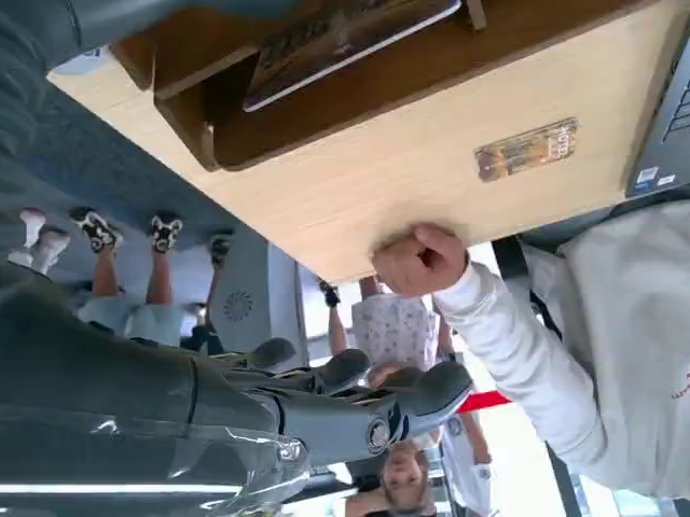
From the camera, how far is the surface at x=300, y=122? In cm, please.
15.6
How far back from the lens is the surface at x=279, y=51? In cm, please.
13.1
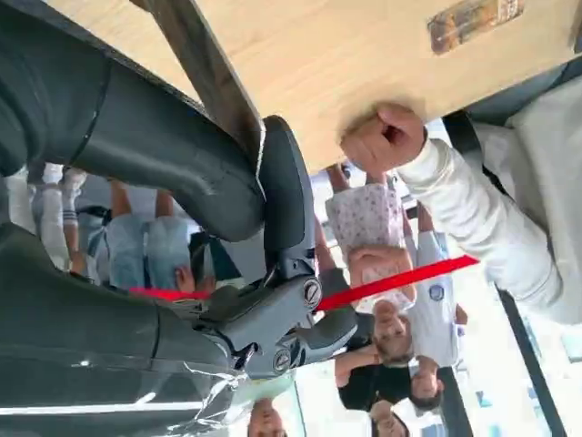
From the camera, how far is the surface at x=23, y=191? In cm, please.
168.0
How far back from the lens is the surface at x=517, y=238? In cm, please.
73.4
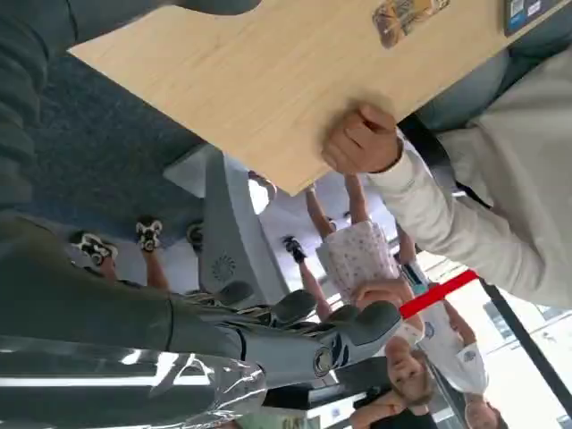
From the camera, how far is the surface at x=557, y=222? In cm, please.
75.3
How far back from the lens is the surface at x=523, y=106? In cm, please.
82.4
